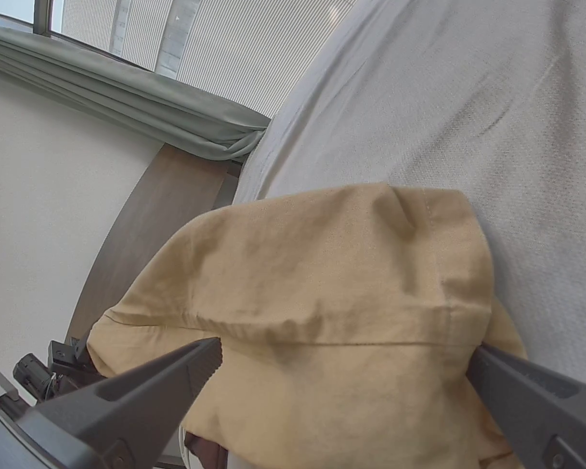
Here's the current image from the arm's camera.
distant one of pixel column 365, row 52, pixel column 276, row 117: pixel column 276, row 117
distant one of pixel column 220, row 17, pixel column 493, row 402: pixel column 220, row 17
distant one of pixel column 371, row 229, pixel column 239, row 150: pixel column 239, row 150
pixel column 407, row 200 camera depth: 0.105 meters
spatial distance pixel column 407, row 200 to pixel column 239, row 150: 1.293 meters
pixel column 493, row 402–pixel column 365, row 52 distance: 0.473 meters
